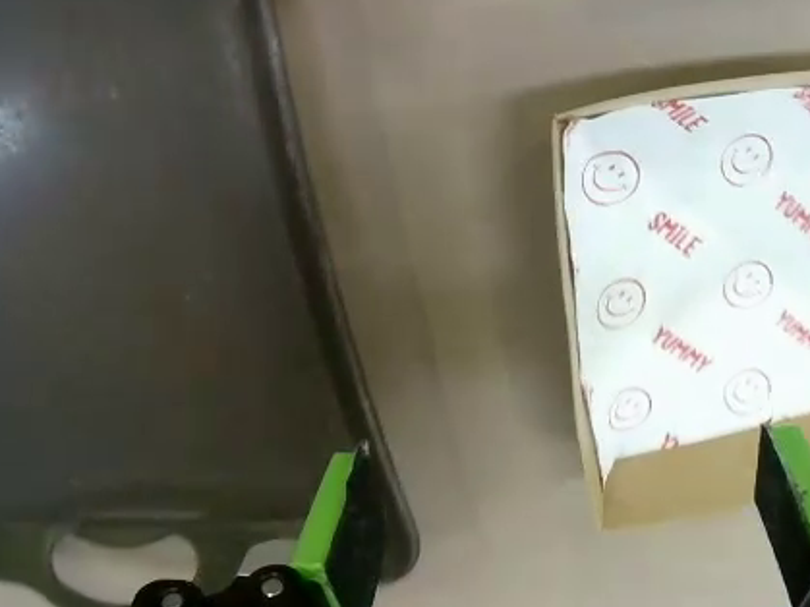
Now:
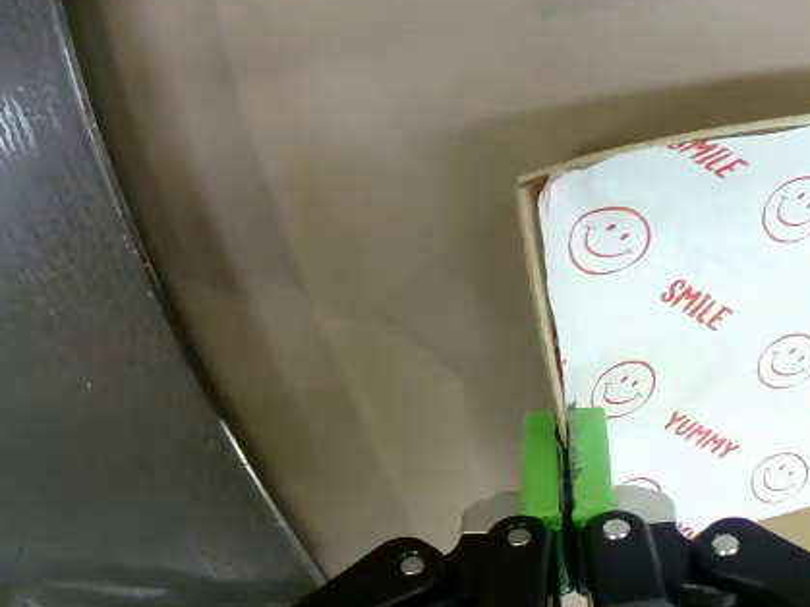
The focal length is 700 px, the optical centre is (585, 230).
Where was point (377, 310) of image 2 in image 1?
[455, 234]
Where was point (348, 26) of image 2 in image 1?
[459, 17]
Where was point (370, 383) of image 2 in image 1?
[440, 297]
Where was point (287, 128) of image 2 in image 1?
[403, 88]
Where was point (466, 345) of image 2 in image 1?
[520, 266]
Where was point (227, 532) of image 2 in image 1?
[290, 440]
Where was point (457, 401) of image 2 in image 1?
[507, 314]
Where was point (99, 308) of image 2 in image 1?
[218, 226]
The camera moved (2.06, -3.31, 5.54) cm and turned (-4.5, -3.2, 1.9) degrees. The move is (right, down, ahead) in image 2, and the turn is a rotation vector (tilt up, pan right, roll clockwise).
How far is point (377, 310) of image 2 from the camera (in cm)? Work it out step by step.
Same point in image 1: (455, 234)
Lens distortion: small
With the camera's turn undone = (455, 234) rotated by (4.5, 3.2, -1.9) degrees = (494, 183)
Disparity in y = 183 - 310 = -127 px
Pixels from centre = 183 - 230 = -47 px
Depth = (focal length * move down - pixels from centre * move ahead) / disparity = (700 * (-3.31) - (-47) * 5.54) / (-127) = (-2317 - (-260.38)) / (-127) = -2056.62 / (-127) = 16.2 cm
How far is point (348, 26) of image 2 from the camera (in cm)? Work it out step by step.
Same point in image 1: (459, 17)
Lens distortion: too large to triangulate
Estimated depth: about 13.4 cm
